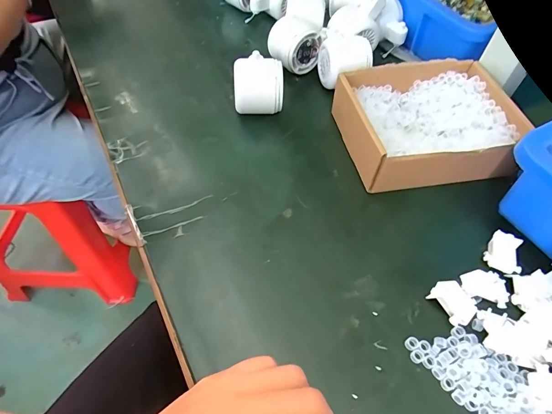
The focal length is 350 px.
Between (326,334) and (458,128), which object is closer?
(326,334)

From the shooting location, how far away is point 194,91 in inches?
17.34

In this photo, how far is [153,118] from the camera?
40.4 cm

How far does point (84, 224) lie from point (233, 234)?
0.785m

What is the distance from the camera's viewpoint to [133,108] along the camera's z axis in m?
0.413

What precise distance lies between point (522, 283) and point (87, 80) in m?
0.510

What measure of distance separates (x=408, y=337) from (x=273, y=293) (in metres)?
0.108

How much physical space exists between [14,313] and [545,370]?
1238mm

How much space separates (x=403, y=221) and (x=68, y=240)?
0.905 metres

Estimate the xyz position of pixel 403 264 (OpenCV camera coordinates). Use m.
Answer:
(0.111, 0.050, 0.307)

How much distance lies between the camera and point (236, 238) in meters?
0.310

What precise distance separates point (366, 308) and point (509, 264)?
0.437 ft

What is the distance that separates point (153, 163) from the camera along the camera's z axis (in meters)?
0.359

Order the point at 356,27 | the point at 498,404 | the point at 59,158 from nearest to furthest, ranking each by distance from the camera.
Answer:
1. the point at 498,404
2. the point at 356,27
3. the point at 59,158

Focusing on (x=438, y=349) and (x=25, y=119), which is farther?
(x=25, y=119)

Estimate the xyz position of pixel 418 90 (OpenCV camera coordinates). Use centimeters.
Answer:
(16.6, -13.7, 41.5)

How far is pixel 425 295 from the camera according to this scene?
290mm

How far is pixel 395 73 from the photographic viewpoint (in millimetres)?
404

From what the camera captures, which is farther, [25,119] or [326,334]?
[25,119]

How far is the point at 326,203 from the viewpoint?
1.130 feet

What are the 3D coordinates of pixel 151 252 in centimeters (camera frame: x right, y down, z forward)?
(-10.5, 3.8, 29.7)

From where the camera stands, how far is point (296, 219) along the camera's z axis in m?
0.330

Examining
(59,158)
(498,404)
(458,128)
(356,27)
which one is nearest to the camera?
(498,404)
